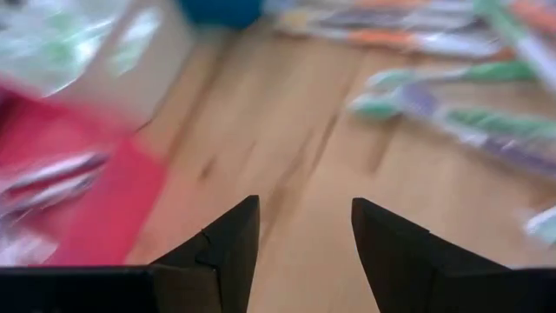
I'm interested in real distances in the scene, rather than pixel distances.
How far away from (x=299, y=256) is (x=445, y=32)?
0.664 ft

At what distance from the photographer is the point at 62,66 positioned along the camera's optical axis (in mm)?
250

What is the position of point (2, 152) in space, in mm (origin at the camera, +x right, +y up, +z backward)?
(-297, 7, -297)

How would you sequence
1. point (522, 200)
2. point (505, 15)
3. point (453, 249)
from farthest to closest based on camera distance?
point (505, 15)
point (522, 200)
point (453, 249)

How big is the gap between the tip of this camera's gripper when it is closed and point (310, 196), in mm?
98

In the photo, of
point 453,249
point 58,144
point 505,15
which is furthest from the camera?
point 58,144

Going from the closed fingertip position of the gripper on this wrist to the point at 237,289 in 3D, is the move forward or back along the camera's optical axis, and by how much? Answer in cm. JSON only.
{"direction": "back", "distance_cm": 3.4}

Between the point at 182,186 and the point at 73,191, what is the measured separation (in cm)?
10.1

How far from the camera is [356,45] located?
9.32 inches

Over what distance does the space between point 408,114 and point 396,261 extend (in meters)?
0.161

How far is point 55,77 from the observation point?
0.255 meters

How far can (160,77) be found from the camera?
0.256 m

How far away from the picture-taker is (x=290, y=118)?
231 mm

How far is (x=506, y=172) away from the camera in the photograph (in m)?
0.179

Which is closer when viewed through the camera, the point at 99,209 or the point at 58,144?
the point at 99,209

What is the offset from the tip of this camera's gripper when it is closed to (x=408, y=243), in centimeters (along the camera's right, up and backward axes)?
(2.1, -0.2, 4.1)

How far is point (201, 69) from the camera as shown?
0.272m

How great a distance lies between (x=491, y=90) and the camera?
0.198 m

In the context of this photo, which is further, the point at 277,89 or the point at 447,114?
the point at 277,89

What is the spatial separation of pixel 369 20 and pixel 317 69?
6.2 centimetres

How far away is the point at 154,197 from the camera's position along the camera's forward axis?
23.5cm

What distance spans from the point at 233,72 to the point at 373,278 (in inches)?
8.76

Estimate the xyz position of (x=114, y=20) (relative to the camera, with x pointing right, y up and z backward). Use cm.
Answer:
(-12.2, 10.2, -20.4)

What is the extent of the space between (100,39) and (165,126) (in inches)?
3.40

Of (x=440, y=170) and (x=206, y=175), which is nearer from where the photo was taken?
(x=440, y=170)

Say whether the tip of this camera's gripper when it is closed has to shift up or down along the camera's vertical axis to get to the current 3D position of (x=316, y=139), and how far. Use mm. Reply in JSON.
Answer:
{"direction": "up", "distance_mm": 34}

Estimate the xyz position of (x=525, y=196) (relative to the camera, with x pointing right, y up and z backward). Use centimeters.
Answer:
(15.2, -2.3, -17.2)
